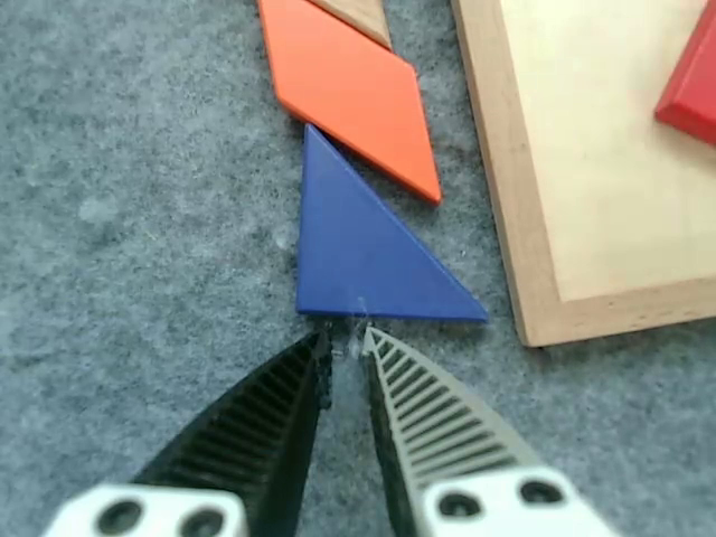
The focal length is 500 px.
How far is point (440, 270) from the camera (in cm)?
12.2
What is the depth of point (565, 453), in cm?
12.7
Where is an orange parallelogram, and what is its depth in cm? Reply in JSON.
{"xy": [344, 84], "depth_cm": 12.6}
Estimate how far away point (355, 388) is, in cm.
13.2
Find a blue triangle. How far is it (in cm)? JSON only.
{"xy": [364, 265], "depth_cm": 12.3}
